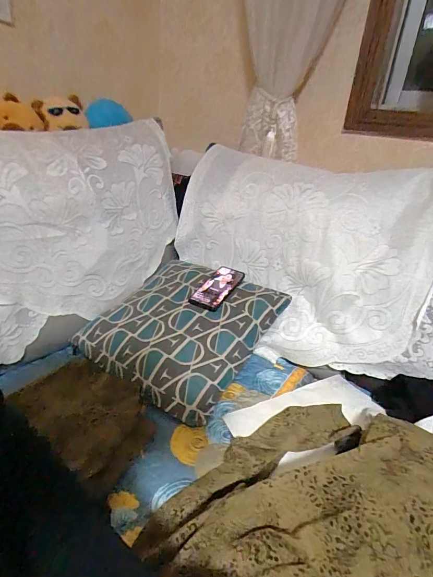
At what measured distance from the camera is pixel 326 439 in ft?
2.04

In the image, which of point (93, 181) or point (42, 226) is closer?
point (42, 226)

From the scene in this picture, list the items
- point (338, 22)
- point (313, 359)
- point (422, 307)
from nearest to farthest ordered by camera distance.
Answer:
point (422, 307) → point (313, 359) → point (338, 22)

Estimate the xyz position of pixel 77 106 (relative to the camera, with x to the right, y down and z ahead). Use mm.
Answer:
(-402, -526, 960)

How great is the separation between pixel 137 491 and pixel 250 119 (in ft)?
3.40

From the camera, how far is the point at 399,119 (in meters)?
0.96

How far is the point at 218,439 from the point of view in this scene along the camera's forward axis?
628 millimetres

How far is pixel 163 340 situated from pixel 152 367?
58 millimetres

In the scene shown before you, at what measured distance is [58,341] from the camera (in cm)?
77.8

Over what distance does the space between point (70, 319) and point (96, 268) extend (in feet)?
0.45

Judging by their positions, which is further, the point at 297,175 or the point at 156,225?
the point at 156,225

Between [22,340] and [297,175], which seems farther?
[297,175]

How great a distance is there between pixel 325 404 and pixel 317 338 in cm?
15.9

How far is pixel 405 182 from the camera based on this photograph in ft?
2.58

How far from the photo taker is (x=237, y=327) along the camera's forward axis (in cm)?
74.0

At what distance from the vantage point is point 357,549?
387mm

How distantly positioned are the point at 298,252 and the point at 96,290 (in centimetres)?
51.7

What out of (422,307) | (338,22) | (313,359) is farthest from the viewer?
(338,22)

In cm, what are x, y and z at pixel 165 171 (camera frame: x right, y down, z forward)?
(-14.8, -33.6, 95.5)

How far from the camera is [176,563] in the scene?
0.40 meters

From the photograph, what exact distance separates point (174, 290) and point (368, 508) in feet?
1.85

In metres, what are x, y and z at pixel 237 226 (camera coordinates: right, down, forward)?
(0.055, -0.165, 0.884)

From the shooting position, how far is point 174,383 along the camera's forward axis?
63.7 centimetres
